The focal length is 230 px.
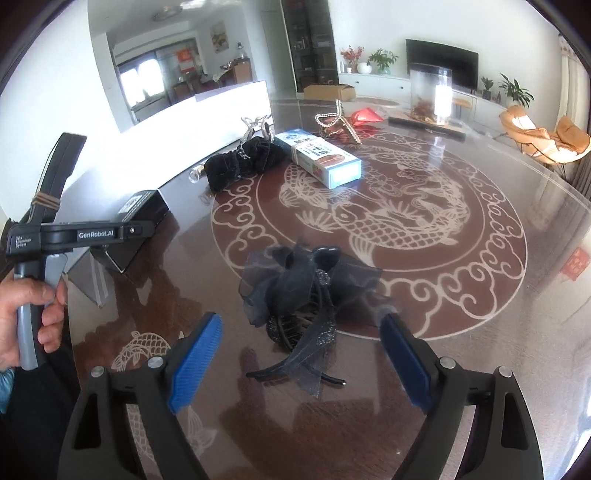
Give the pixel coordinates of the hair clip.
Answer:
[299, 307]

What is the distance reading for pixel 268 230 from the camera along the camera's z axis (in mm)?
193

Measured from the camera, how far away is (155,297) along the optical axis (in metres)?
0.16

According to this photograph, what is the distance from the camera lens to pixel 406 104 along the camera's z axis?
2.04m

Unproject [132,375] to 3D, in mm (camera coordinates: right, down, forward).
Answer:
(-60, 43, 56)

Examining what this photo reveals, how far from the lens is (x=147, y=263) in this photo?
0.19 metres

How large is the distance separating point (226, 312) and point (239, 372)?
0.04 meters

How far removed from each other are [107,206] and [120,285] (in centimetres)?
15.8

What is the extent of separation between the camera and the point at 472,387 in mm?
51

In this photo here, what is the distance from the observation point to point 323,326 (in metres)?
0.11

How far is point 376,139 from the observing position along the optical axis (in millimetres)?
298

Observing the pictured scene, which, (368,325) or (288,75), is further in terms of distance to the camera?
(288,75)

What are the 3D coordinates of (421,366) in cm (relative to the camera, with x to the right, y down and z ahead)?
(4.3, 4.0, 6.5)

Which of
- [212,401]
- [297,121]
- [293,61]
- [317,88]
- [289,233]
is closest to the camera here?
[212,401]

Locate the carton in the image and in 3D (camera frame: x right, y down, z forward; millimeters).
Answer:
[321,159], at (22, -97, 219)

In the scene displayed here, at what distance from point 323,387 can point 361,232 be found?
118 millimetres

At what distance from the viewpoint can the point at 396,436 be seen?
8.0cm

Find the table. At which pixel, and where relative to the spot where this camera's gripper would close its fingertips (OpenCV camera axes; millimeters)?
[462, 351], offset (96, 22, -27)

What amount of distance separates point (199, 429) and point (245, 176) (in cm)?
25.6

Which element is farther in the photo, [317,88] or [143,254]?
[317,88]
